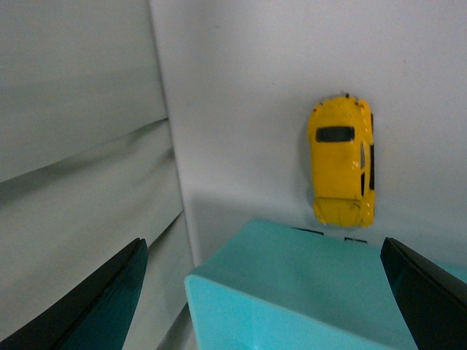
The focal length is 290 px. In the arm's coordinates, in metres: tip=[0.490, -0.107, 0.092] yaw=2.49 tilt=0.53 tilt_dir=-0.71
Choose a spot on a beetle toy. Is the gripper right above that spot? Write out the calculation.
Beetle toy: pixel (341, 162)
Where the gripper would land: (339, 135)
Offset right in the picture ≈ 0.006 m
Offset up in the picture ≈ -0.017 m
Picture right, in the arm's axes = (cos(yaw), sin(yaw)) = (cos(2.49), sin(2.49)) = (-0.795, 0.606)
Picture up, in the arm's axes = (-sin(yaw), cos(yaw)) = (-0.606, -0.795)
Move = offset right · picture right + offset up · picture up = 0.006 · (-0.795, 0.606) + (-0.017) · (-0.606, -0.795) = (0.006, 0.017) m
New position = tip + move = (0.490, -0.107) + (0.006, 0.017) = (0.496, -0.090) m
Distance to move = √(0.006² + 0.017²) = 0.018 m
Lined up (within 0.02 m)? 0.018 < 0.02, so yes
